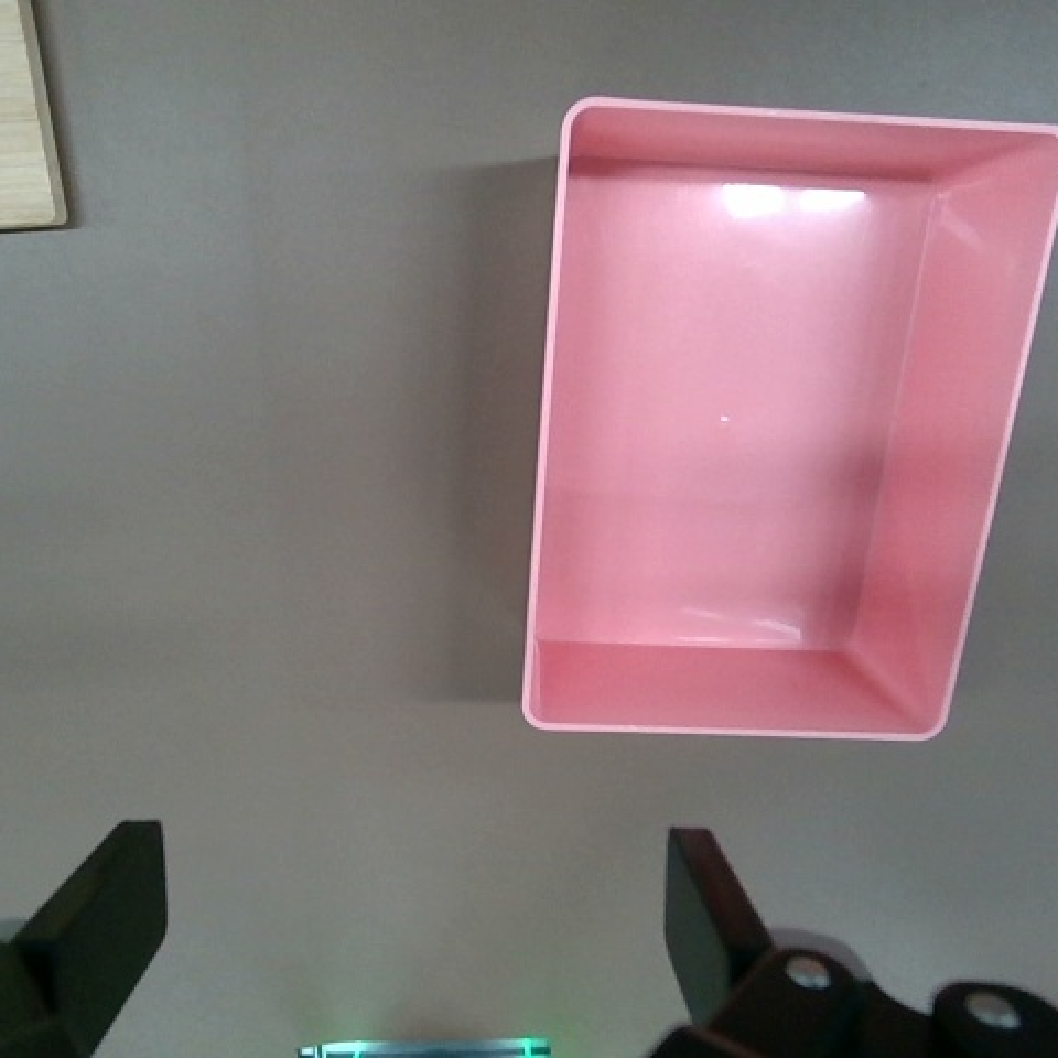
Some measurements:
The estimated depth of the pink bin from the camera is 20.1 inches.
